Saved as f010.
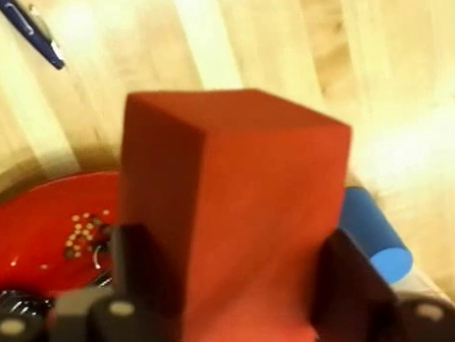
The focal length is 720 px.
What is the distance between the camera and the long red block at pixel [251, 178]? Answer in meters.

0.148 metres

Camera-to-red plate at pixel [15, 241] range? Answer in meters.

0.537 metres

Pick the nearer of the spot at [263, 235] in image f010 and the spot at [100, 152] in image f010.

the spot at [263, 235] in image f010

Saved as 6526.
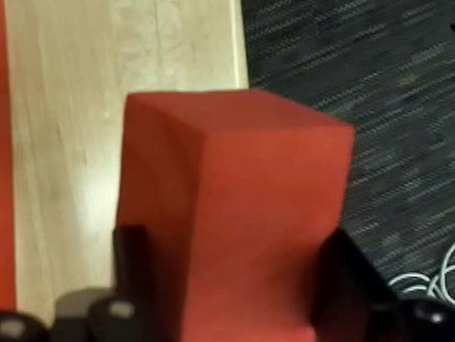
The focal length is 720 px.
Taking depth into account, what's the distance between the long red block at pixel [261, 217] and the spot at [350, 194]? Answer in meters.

1.407 metres

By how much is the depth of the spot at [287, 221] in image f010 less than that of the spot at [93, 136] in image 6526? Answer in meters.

0.111 metres

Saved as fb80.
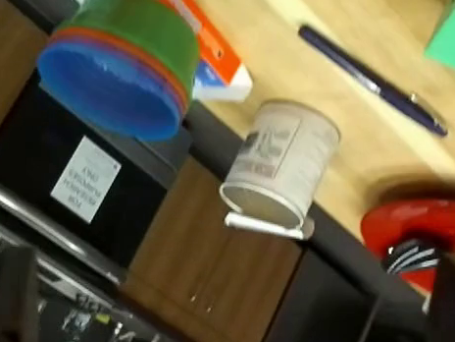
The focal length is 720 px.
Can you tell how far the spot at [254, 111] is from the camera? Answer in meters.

0.676 metres

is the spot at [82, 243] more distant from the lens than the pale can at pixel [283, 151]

yes

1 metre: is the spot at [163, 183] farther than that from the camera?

yes

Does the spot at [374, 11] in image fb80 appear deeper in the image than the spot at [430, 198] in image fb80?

no

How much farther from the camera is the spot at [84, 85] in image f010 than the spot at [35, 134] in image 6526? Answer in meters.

0.240 metres

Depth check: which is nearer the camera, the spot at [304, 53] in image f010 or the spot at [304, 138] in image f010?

the spot at [304, 138] in image f010

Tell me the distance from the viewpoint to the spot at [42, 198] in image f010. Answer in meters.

0.518 metres

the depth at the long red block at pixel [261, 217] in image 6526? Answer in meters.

0.154 metres

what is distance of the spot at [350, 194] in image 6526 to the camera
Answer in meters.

1.539 metres

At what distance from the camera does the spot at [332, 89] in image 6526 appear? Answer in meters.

1.460 metres

